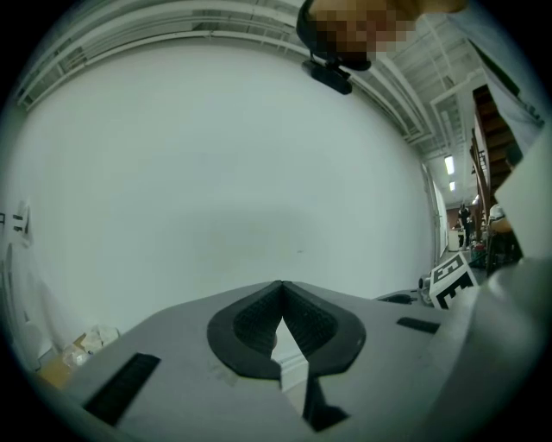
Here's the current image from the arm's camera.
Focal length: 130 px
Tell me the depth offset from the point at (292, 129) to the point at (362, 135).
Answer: approx. 20.7 centimetres
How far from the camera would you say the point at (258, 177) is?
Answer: approx. 44.4 centimetres
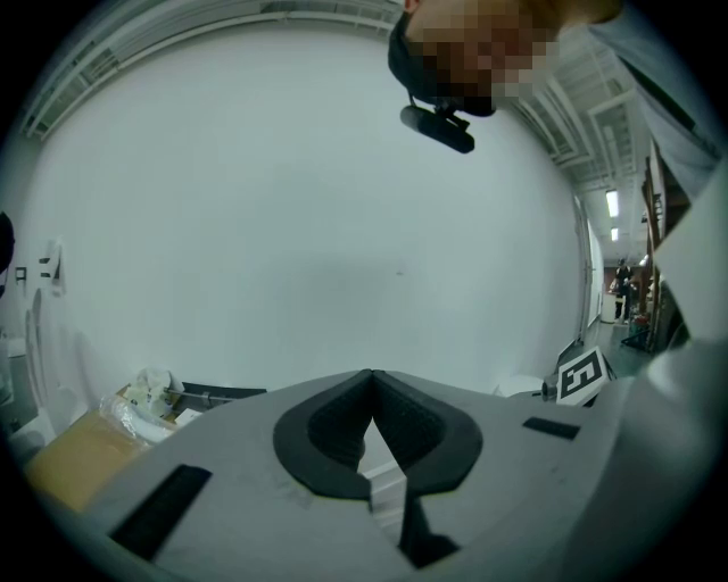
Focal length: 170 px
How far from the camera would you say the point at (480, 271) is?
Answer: approx. 59.7 centimetres
